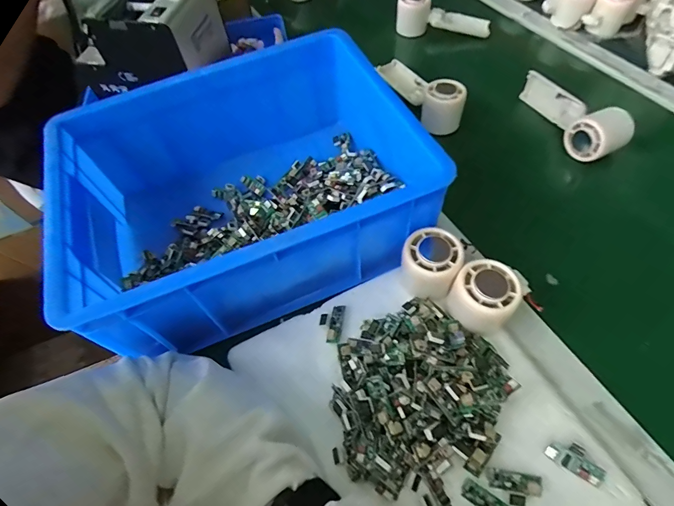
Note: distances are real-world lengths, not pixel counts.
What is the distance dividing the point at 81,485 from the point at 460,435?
0.258 meters

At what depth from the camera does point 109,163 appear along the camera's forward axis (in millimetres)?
440

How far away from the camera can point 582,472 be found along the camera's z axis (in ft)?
0.973

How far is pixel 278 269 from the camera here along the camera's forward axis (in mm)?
329

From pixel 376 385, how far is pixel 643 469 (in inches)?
8.93

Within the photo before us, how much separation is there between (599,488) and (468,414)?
0.360 feet

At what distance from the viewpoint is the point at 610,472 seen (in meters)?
0.300

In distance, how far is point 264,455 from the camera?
262 millimetres

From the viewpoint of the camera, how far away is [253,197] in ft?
1.538

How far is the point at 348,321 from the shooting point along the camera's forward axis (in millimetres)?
380

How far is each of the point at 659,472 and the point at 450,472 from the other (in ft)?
0.554

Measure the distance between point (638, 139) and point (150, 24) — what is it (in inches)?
30.12

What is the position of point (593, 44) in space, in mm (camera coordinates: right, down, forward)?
(428, -348, 640)

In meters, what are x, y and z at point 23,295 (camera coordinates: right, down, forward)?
(-0.688, 0.092, 0.843)

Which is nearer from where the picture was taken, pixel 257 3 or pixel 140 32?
pixel 140 32

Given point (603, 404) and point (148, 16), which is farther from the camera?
point (148, 16)

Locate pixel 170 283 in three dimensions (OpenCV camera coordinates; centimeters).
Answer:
(-12.4, 2.3, 28.5)

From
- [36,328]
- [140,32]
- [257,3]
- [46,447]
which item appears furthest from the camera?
[36,328]

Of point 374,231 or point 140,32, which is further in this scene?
point 140,32

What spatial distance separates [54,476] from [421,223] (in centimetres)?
32.1

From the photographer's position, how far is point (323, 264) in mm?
358

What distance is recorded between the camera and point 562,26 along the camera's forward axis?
0.669 m

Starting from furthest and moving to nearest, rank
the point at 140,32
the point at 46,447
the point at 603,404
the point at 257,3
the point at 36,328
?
the point at 36,328, the point at 257,3, the point at 140,32, the point at 603,404, the point at 46,447
